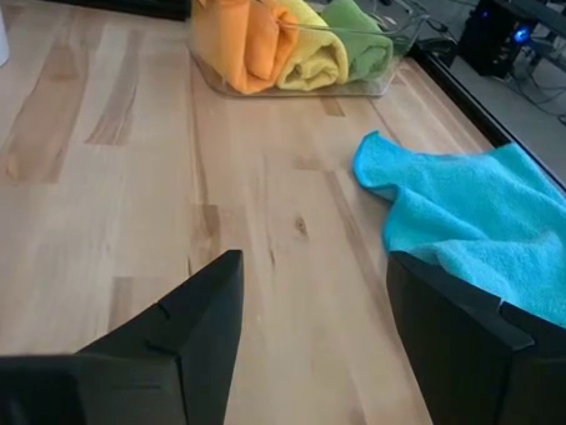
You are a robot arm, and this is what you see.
[request] how much further forward from the jaw tips to the blue towel @ (x=482, y=218)
(in cm) Round it. Say it as you would aloud.
[reply] Twenty-three centimetres
[request] Point the gripper at the orange towel @ (x=244, y=25): going by the camera picture, up or down?
[reply] Up
[request] How far in front of the tool tip does the orange towel @ (x=244, y=25) sit along the approach axis, ignoring sideways offset? (in cm) Round it. Say it as you would aloud.
[reply] Thirty-two centimetres
[request] What's the horizontal offset of the orange towel @ (x=244, y=25) from the tool tip in this view? (in cm) Round it. Say it as you would aloud.
[reply] Five centimetres left
[request] Left/right offset of the blue towel @ (x=482, y=218) with respect to the end effector? (in cm) Round it. Say it as you would aloud.
[reply] Sixteen centimetres right
